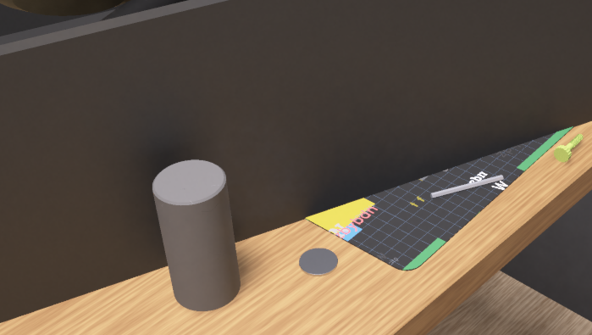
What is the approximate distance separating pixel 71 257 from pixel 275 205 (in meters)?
0.133

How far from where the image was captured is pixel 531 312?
4.728 ft

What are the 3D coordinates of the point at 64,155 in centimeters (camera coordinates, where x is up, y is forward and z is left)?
(0.7, 46.3, 12.8)

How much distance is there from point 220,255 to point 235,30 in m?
0.128

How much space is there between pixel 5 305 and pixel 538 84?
1.264 ft

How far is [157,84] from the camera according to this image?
1.521 ft

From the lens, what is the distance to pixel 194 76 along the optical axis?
471 mm

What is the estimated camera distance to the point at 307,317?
1.617 feet

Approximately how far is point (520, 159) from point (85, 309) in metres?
0.320

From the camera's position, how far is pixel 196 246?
470 mm

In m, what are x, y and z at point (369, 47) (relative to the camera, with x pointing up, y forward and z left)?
(0.074, 0.511, -0.045)

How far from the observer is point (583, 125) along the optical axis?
0.634 m

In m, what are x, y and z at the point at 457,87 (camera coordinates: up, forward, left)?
(0.054, 0.561, -0.109)

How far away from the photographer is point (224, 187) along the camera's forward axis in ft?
1.527

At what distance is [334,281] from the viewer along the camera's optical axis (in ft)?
1.693

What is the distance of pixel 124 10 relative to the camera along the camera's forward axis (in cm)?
55.7
